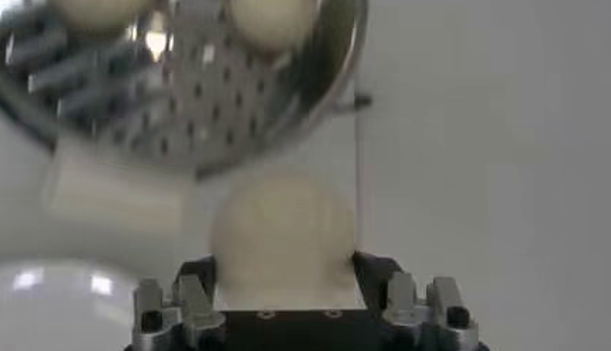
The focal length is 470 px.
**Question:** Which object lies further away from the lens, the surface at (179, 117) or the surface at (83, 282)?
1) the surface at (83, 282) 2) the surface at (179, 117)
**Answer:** 1) the surface at (83, 282)

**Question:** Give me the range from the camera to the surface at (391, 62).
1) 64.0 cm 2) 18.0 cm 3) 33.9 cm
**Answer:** 1) 64.0 cm

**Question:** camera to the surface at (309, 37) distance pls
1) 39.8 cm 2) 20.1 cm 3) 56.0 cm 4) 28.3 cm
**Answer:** 1) 39.8 cm

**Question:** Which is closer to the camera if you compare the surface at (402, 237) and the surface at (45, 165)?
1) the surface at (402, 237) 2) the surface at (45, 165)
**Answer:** 2) the surface at (45, 165)

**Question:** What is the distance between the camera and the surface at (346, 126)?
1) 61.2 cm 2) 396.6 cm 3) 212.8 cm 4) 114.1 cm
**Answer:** 1) 61.2 cm

